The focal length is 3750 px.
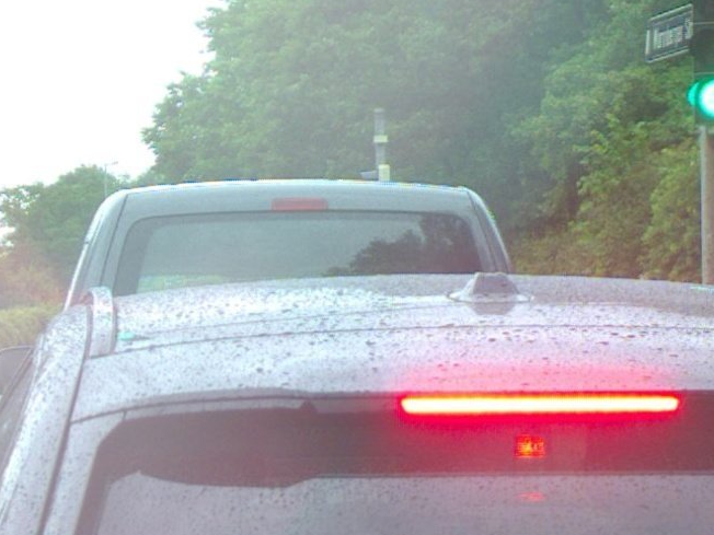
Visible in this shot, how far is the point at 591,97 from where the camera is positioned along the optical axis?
58.9m

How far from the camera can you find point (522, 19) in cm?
6477

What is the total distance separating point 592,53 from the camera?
6397 centimetres

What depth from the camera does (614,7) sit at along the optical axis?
69.7 m

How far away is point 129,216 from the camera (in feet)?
38.5
